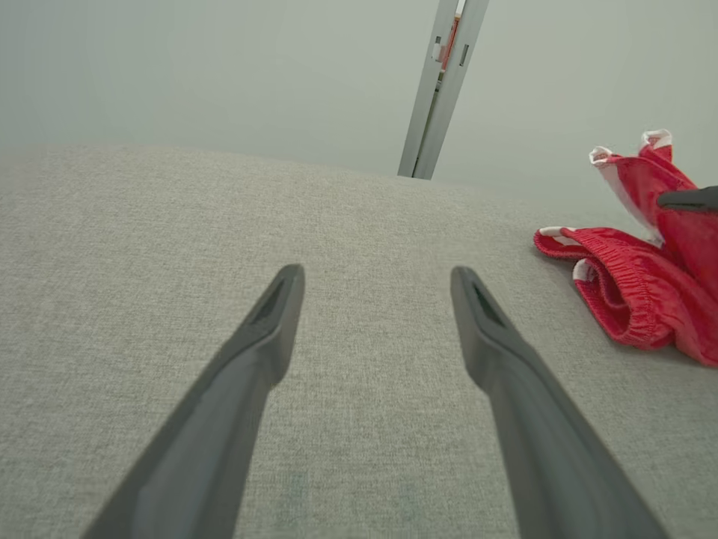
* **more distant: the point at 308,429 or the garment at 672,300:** The garment at 672,300.
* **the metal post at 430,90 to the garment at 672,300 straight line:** 55.3 centimetres.
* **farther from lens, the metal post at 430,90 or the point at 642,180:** The metal post at 430,90.
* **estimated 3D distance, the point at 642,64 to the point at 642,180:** 59.5 centimetres.
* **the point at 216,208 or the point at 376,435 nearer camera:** The point at 376,435.
